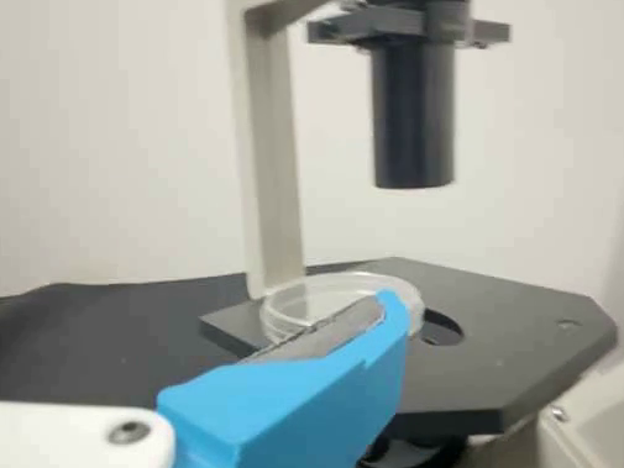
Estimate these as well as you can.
<question>What distance separates the point at (449, 161) from the camera in centimetres? Use a full sentence.</question>
<answer>From the viewpoint of this photo, the point at (449, 161) is 29.3 centimeters away.</answer>
<question>How far back from the lens is the point at (141, 199) in centimetres? Use a full sentence.</question>
<answer>The point at (141, 199) has a depth from the camera of 104.4 centimeters.</answer>
<question>Need the closer of the point at (120, 217) and the point at (394, 110) to the camera. Use a full sentence.</question>
<answer>From the camera's viewpoint, the closer of the point at (120, 217) and the point at (394, 110) is the point at (394, 110).</answer>
<question>Estimate how far from the lens the stage at (512, 336) is. Answer in centimetres. Use a full sentence.</question>
<answer>The estimated depth of the stage at (512, 336) from the camera is 29.1 centimeters.</answer>
<question>Along the viewing direction, how far away is the point at (54, 167) in centimetres? Use a full sentence.</question>
<answer>The point at (54, 167) appears at a camera distance of 104.2 centimeters.</answer>
<question>Is the point at (446, 371) nearer than 12 centimeters to the camera or not?</question>
<answer>no</answer>
